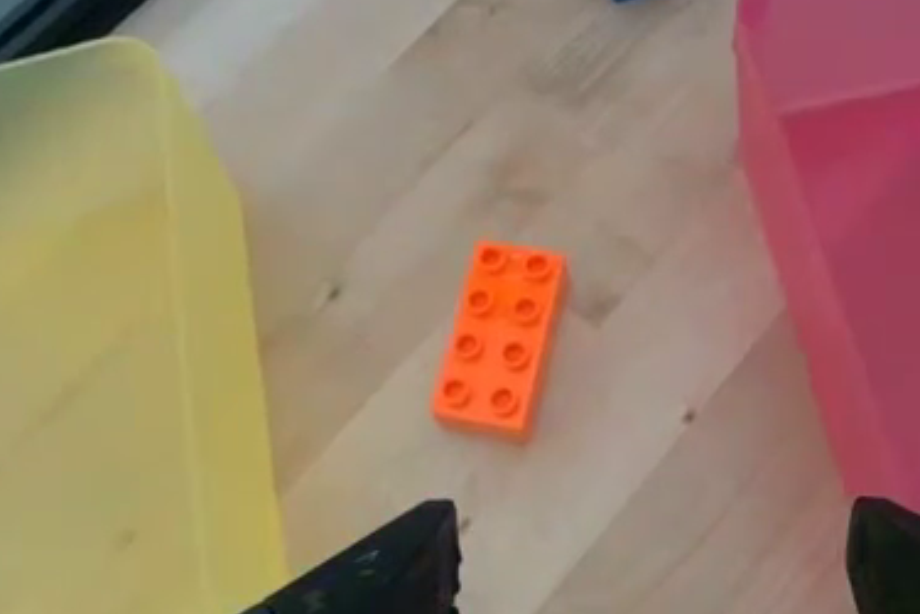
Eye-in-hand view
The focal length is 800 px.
need width of the orange block at column 499, row 349
Measure in cm. Number only.
=> 3.2
How long is the orange block at column 499, row 349 at its longest point, in cm? Number only.
=> 6.4
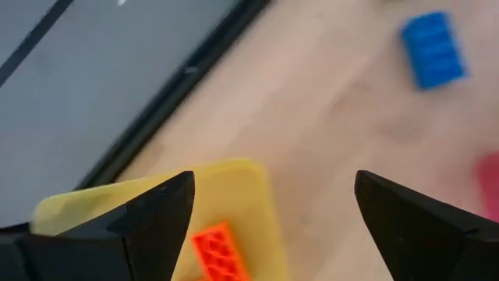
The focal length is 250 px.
How long is the blue block at column 429, row 39 at its longest point, in cm? Number only.
=> 6.3
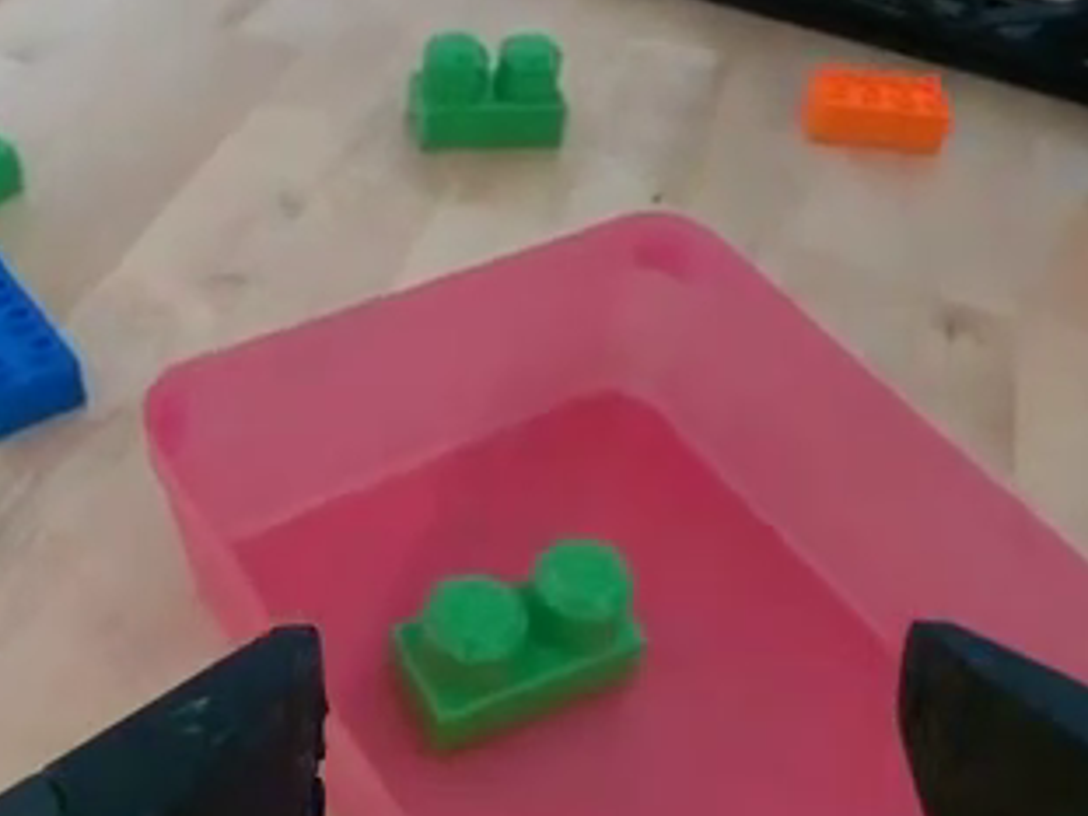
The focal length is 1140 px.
How long is the green brick at column 488, row 103 at its longest point, in cm? Number only.
=> 6.3
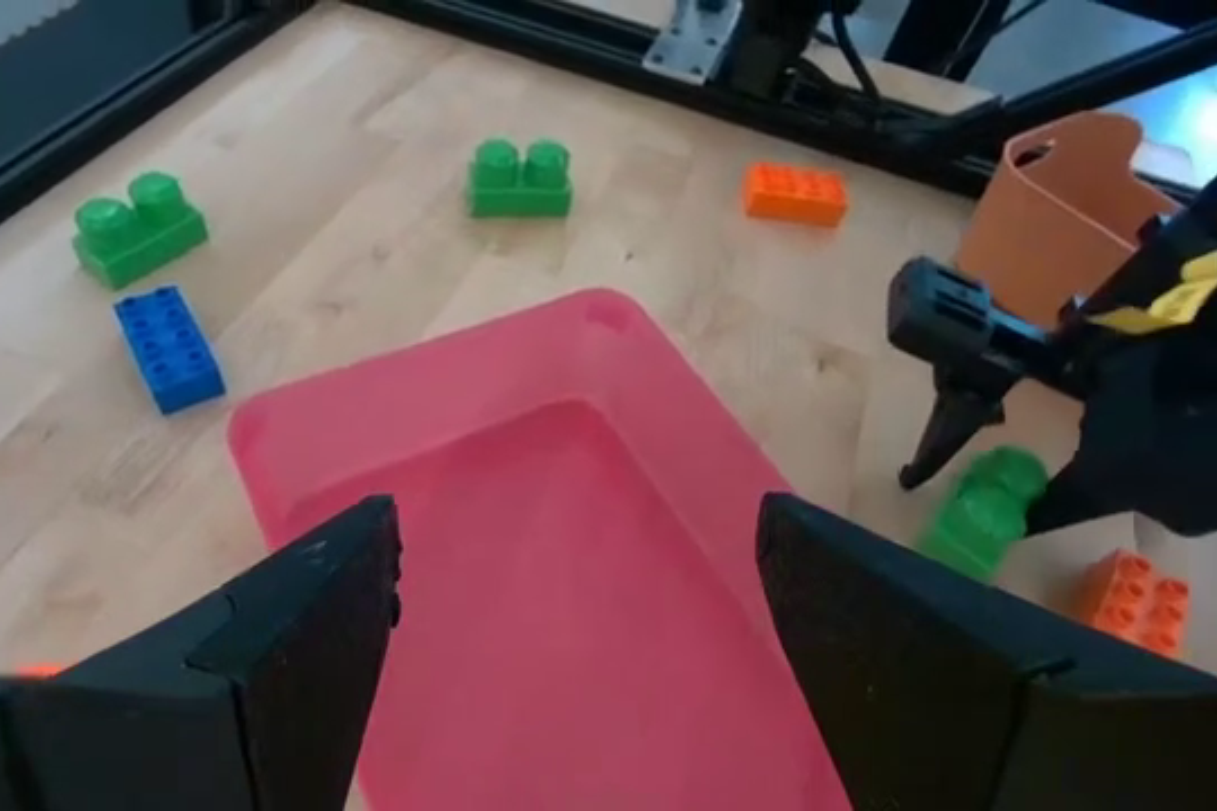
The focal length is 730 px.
How long is the green block at column 138, row 235 at its longest point, in cm? Number only.
=> 6.1
